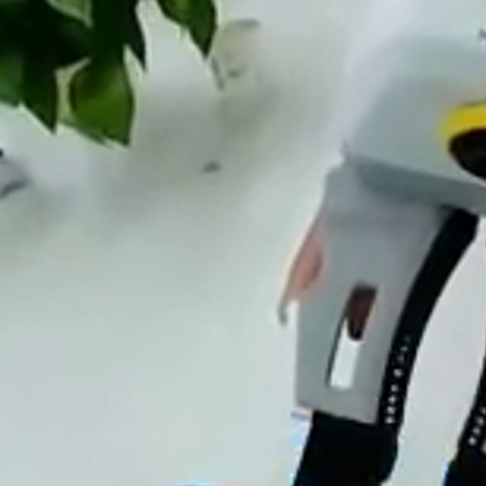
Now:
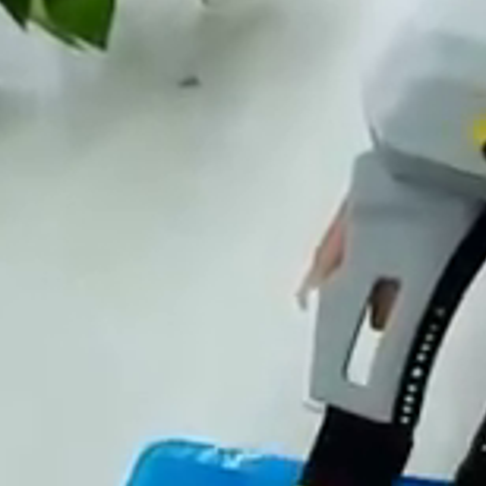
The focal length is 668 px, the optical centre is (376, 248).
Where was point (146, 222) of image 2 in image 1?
[174, 302]
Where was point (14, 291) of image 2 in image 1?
[61, 369]
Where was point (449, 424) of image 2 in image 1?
[433, 466]
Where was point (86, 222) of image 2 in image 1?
[121, 304]
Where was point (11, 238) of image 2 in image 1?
[55, 321]
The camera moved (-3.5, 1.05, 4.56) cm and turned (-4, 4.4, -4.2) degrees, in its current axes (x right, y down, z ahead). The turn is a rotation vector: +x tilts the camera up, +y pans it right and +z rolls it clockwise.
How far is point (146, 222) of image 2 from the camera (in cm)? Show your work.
In image 1: (174, 302)
Lens distortion: too large to triangulate
Depth ≈ 39.1 cm
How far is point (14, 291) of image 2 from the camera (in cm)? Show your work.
In image 1: (61, 369)
Lens distortion: too large to triangulate
Depth ≈ 34.0 cm
